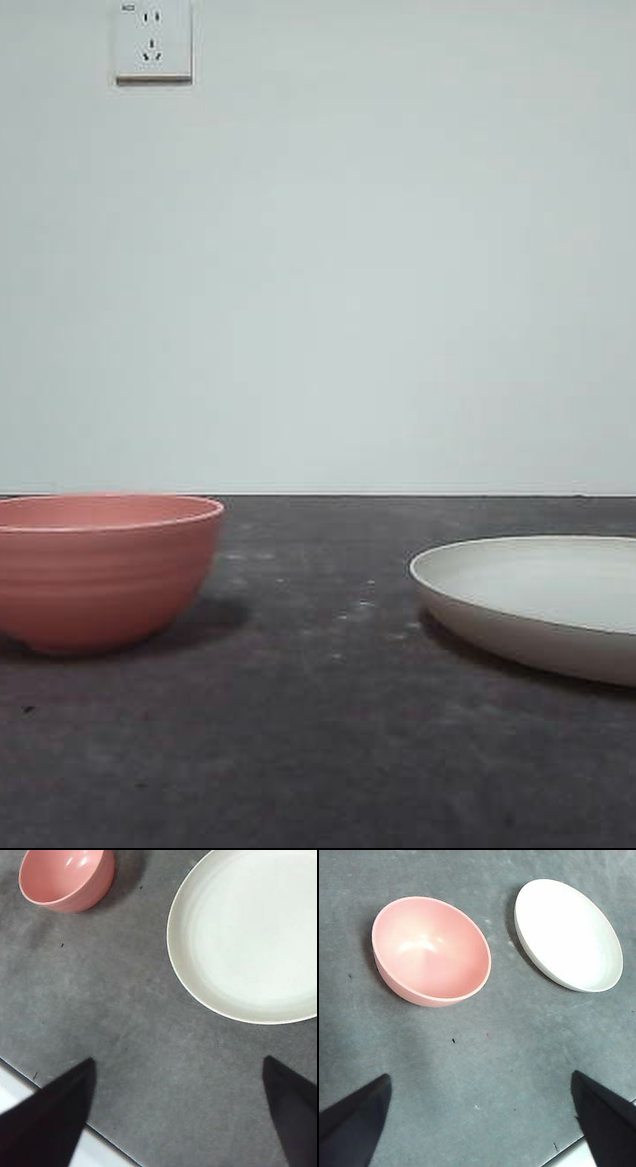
[request] After a 800 millimetres push forward along its pointing axis, is the end effector still shy of the bowl located at (69,863)?
1. No 2. Yes
[reply] 1
[request] Robot, how far up or down in your own frame do you need to shift to line up with the plate located at (283,921)? Measure in mm. No need to be exact.
[reply] up 16 millimetres
[request] Camera view: the plate located at (283,921) left or right of the gripper?
1. right 2. left
[reply] 1
[request] Find the left/right offset of the bowl located at (69,863) relative to the tips of the gripper.
1. right 150 millimetres 2. left 150 millimetres
[reply] 2
[request] Along the tool's pointing axis, how far past the tip is the plate located at (283,921)?
1. 218 millimetres 2. 117 millimetres
[reply] 1
[request] From the wrist camera's point of view, how high or low is the bowl located at (69,863) relative to the gripper's aim?
1. up 65 millimetres 2. down 65 millimetres
[reply] 1
